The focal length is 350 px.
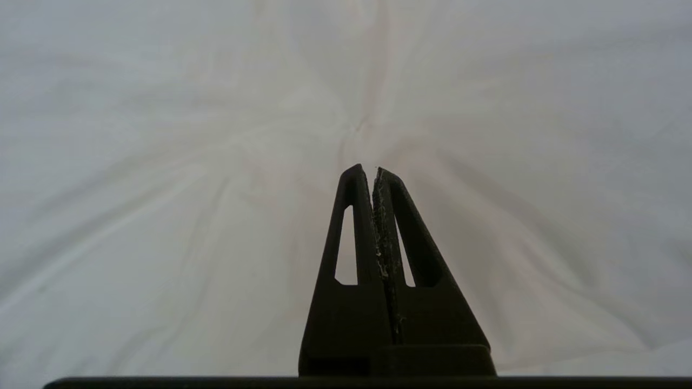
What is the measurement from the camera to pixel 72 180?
15.8 cm

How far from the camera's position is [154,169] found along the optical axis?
161 mm

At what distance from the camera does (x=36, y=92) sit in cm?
16.4

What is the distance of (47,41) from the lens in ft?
0.536

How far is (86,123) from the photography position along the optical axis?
0.159 m

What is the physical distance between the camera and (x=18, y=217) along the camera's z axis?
0.164 metres

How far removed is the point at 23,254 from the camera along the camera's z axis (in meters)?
0.165

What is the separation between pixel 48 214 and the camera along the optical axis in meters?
0.161

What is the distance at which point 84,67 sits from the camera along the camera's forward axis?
160mm

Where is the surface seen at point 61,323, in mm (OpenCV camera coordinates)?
(-135, 62, 163)
